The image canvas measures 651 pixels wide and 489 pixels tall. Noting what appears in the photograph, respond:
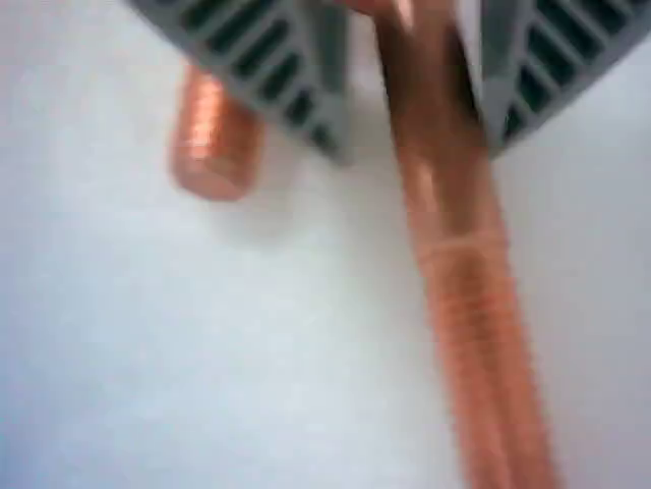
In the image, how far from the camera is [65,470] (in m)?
0.155

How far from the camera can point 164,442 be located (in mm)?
148

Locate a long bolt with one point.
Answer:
(463,307)
